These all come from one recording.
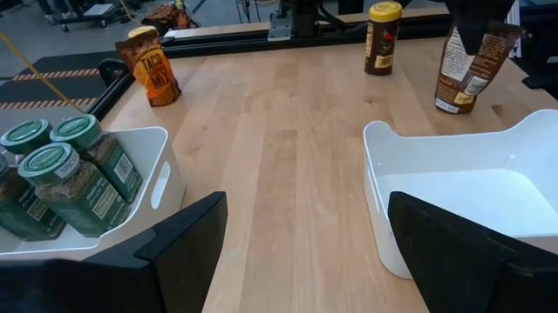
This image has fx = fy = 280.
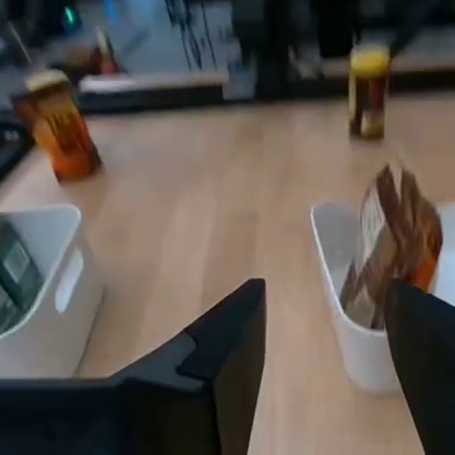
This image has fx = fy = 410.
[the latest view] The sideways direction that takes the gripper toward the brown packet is right.
